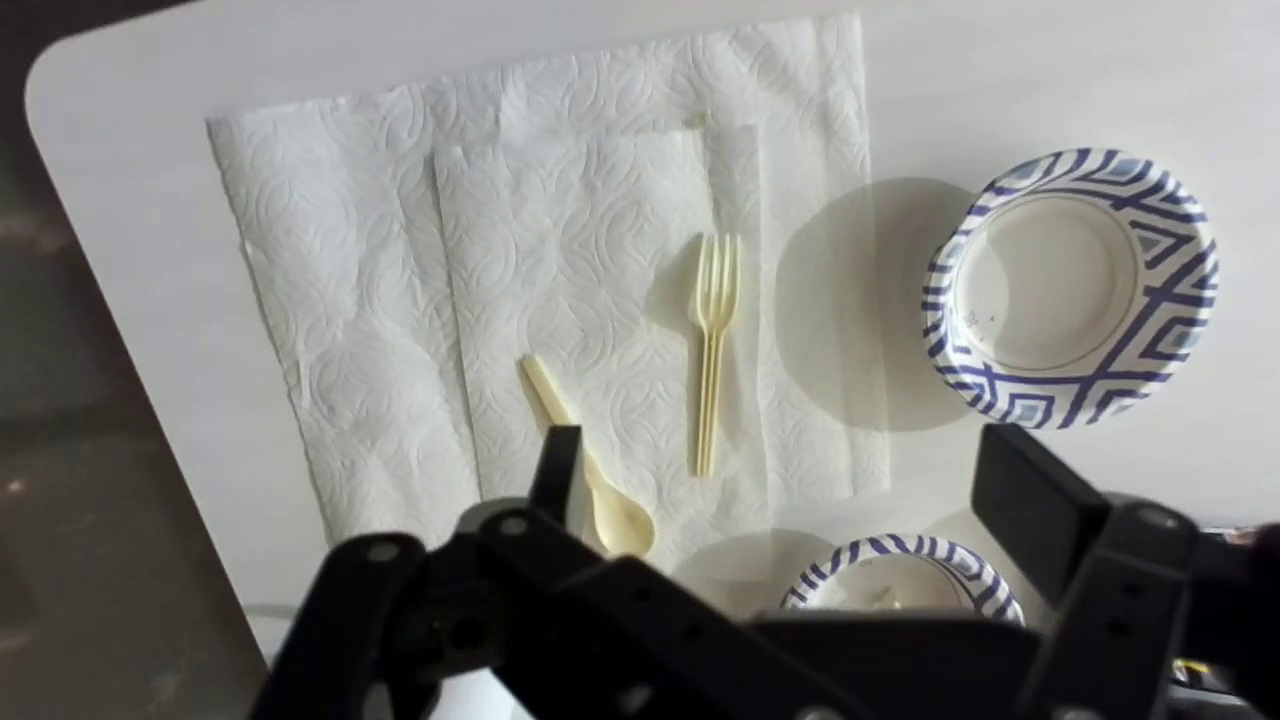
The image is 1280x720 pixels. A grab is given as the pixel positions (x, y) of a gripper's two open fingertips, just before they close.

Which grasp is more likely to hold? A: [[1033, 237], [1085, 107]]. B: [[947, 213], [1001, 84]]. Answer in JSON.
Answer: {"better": "A", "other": "finger_hits_object"}

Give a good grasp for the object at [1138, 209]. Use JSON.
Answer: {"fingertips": [[1078, 219], [1118, 135]]}

